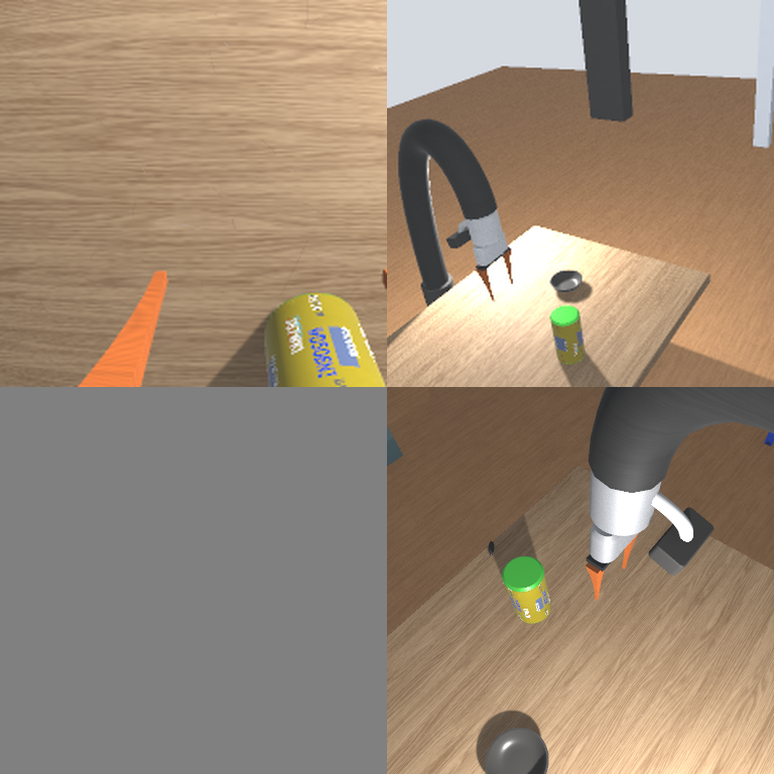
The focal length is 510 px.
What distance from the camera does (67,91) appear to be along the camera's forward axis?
0.29m

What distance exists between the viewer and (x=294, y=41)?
27.5cm

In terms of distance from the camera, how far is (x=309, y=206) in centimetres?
30.7

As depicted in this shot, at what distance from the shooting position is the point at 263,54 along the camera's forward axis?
27.9 centimetres

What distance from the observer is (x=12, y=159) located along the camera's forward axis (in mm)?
309

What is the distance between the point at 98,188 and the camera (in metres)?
0.31

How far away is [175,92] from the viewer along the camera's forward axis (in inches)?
11.39

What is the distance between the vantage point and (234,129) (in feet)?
0.96
